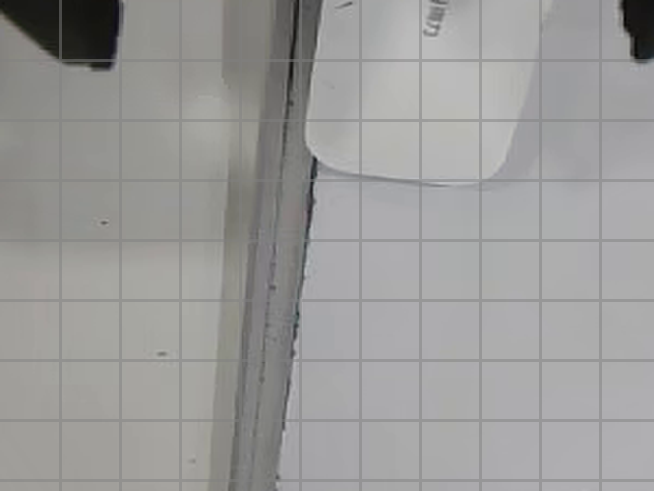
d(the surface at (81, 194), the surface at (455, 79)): 15.0 cm
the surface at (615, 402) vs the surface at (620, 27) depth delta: 9.7 cm
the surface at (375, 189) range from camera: 36.7 cm
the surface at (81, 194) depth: 38.3 cm
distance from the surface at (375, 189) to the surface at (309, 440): 12.5 cm
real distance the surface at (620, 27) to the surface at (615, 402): 16.5 cm
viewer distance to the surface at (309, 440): 44.1 cm
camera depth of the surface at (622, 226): 37.3 cm
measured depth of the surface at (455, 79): 30.4 cm
